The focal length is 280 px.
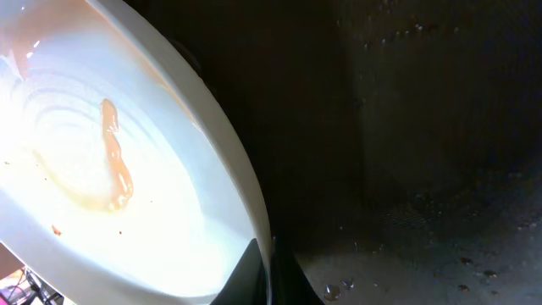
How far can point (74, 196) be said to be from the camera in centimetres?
15.6

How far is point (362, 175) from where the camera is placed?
69 millimetres

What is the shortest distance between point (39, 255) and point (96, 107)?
0.119 meters

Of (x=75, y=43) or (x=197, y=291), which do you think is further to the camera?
(x=197, y=291)

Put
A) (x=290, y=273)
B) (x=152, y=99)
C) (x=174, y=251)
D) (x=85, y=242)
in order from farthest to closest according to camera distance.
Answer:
(x=85, y=242) → (x=174, y=251) → (x=152, y=99) → (x=290, y=273)

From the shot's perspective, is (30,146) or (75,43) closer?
(75,43)

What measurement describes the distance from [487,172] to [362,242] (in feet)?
0.122

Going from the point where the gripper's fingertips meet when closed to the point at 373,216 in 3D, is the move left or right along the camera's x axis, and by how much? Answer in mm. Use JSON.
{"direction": "right", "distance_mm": 28}

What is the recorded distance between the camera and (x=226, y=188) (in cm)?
10.6

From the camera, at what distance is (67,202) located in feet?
0.529

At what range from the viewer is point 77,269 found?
0.557 feet

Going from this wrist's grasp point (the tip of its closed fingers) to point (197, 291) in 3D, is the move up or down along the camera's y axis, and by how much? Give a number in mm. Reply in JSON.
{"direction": "down", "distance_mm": 37}

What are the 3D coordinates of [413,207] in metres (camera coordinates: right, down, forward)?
(0.034, 0.013, 0.065)

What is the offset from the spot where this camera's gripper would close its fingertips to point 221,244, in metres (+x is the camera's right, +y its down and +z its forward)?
(-0.020, 0.005, 0.024)

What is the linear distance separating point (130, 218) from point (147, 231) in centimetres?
1.2

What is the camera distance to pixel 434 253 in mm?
67

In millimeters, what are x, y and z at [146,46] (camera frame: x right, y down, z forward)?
(-38, -32, 84)

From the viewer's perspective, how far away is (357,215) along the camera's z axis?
0.248ft

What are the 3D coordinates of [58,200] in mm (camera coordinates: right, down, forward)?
(-127, 29, 164)

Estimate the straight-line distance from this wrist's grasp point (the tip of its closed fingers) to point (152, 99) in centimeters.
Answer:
6.9

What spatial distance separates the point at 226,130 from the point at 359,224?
0.048 meters

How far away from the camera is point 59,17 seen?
0.103m

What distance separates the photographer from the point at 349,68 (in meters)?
0.060

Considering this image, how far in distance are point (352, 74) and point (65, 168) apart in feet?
0.516

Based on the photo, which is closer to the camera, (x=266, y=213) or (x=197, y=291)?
(x=266, y=213)

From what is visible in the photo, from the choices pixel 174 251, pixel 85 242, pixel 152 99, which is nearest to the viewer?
pixel 152 99

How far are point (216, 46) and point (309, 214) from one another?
0.058 metres
